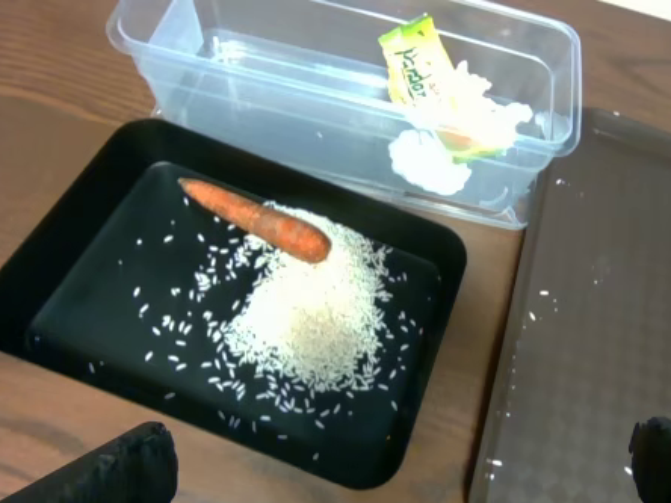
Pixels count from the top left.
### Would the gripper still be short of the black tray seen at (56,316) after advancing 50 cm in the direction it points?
No

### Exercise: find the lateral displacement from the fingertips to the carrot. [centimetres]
The sideways correction needed to align the end effector with the carrot is 9.8 cm left.

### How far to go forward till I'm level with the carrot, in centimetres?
Depth-wise, along the approach, the carrot lies in front of the fingers by 26.4 cm.

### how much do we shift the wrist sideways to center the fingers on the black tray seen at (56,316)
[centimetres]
With respect to the gripper tips, the lateral displacement of the black tray seen at (56,316) is 23.2 cm left.

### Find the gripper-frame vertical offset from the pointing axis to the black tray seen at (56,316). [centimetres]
The up/down move of the end effector in its own frame that lines it up with the black tray seen at (56,316) is 9.9 cm down.

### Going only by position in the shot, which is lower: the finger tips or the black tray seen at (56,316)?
The finger tips are lower in the shot.

